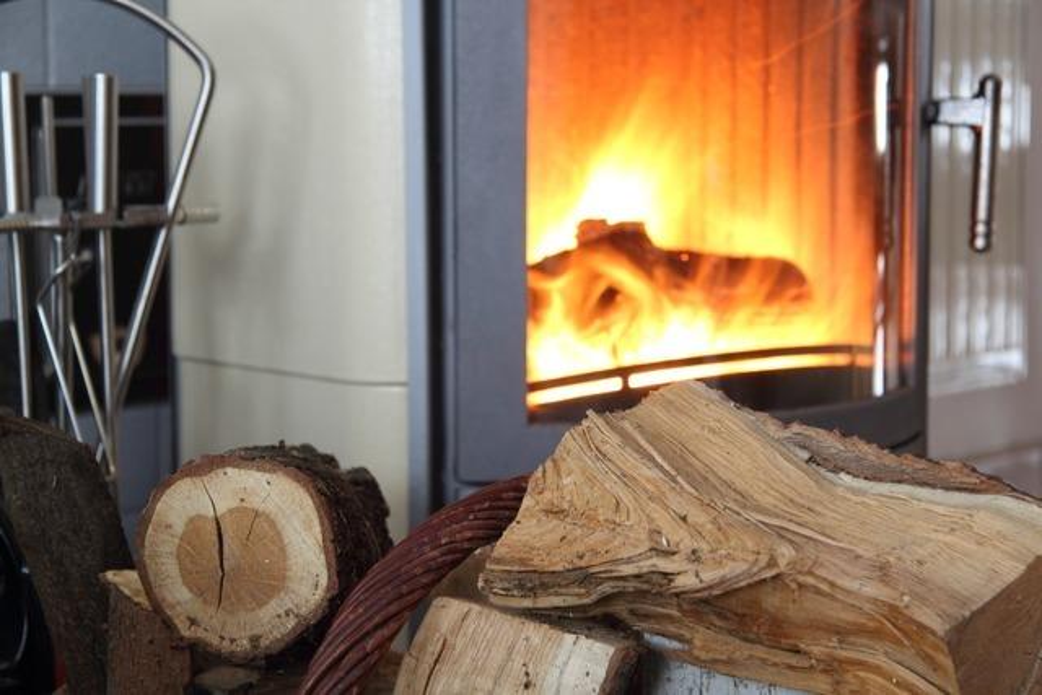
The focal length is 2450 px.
Checking: how far is the door handle at pixel (984, 148) from my camera right now?
Answer: approximately 7 ft
Estimate how far from the lens the spot at pixel (896, 168) is.
Answer: approximately 7 ft
How far does the camera sit from the spot at pixel (427, 324)?
Answer: approximately 6 ft
Where along the depth axis is the spot at pixel (596, 78), counting from the camera?
Answer: approximately 6 ft
So is the spot at pixel (829, 189) further from the camera than 2.7 ft, would you say? (Y/N)
Answer: Y
Please estimate how far the spot at pixel (596, 78) lies from the spot at pixel (896, 168).
Answer: approximately 1 ft
